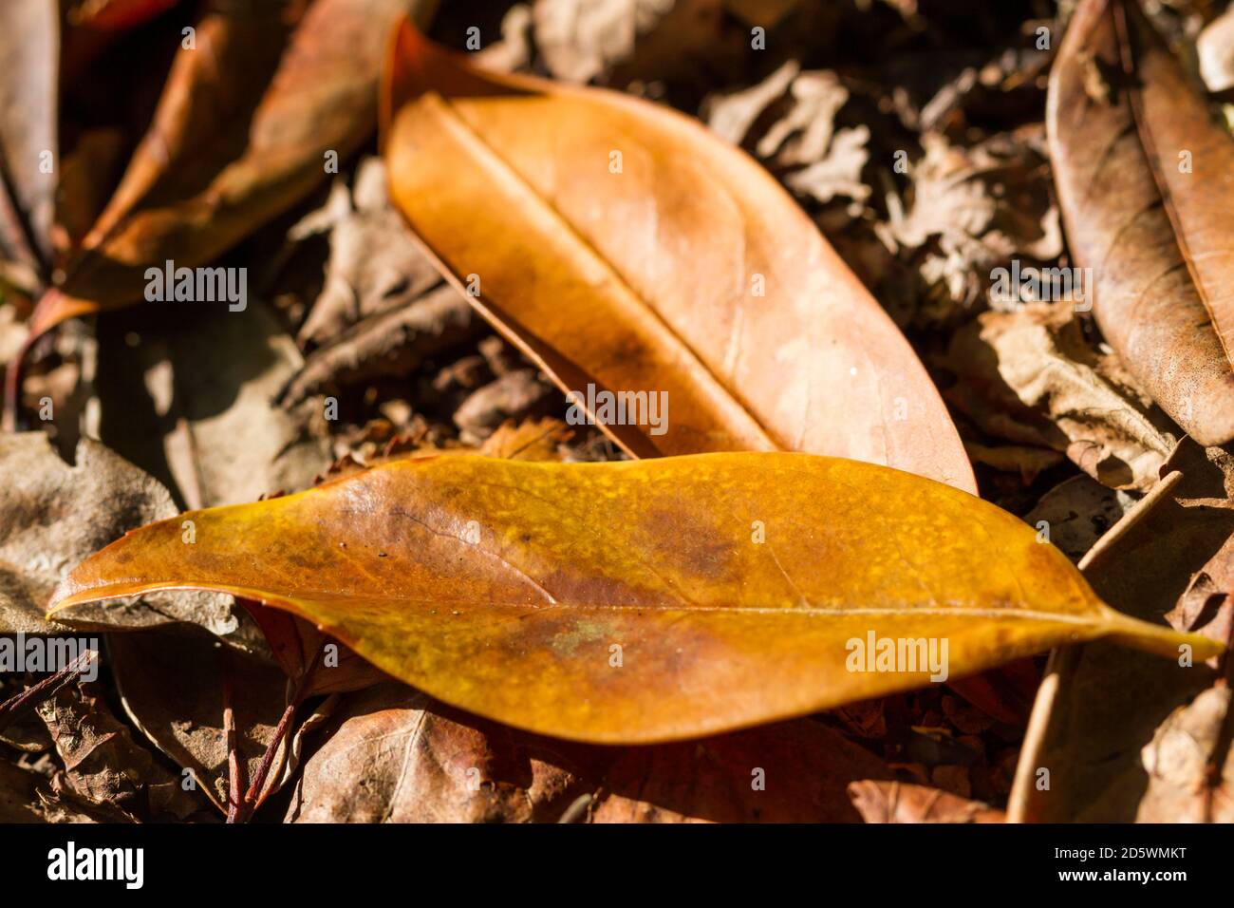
(1) Out of point column 848, row 231 and the brown dry leaf near column 638, row 583, which one is the farther away? Format: JSON
Solution: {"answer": "point column 848, row 231"}
(2) How far does the camera sit from point column 578, row 118 (cm)? Round it. Format: JSON
Solution: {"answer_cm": 17}
(3) Which of point column 956, row 111 and point column 145, row 560 is at the greater distance from the camera? Format: JSON
Solution: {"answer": "point column 956, row 111"}
(4) How far does point column 956, row 111 sit from the brown dry leaf near column 638, row 583 (cm)? Round it. Format: JSON
Solution: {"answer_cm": 10}
